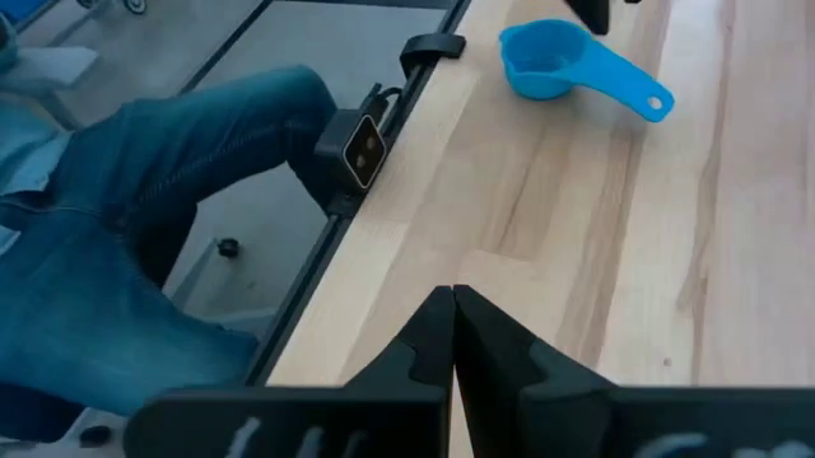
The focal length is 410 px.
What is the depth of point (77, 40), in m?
2.462
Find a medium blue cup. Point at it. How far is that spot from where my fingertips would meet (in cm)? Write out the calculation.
Where the fingertips would meet: pixel (449, 303), depth ≈ 10.9 cm
Medium blue cup: pixel (555, 59), depth ≈ 32.5 cm
Forward = object depth - fingertip depth = 32.5 - 10.9 = 21.6 cm
Right of the fingertips ≈ 10.5 cm
Down from the fingertips ≈ -15.6 cm
Total distance = √(forward² + right² + down²) = √(21.6² + 10.5² + (-15.6)²) = 28.6 cm
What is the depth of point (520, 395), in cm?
5.7
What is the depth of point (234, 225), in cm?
134.7
